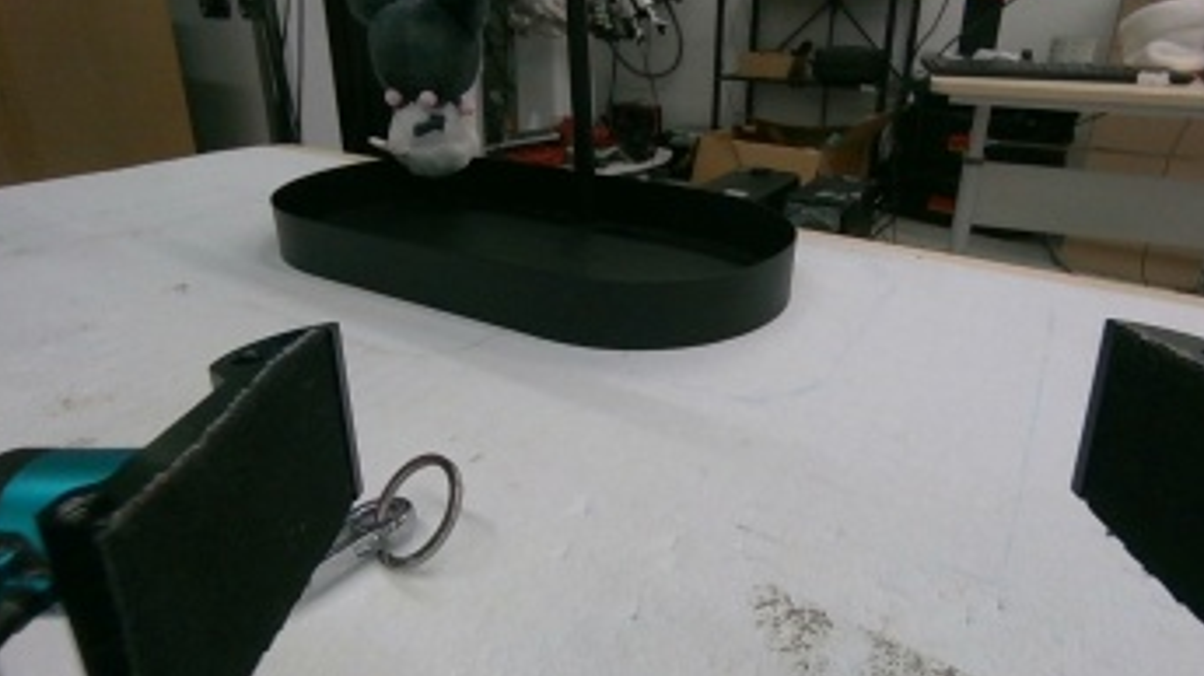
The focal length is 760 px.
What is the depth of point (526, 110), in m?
3.26
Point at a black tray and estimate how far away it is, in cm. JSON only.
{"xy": [603, 260], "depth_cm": 40.8}
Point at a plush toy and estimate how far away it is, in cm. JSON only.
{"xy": [425, 29], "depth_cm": 42.5}
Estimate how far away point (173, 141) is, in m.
2.02
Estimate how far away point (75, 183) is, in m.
0.56
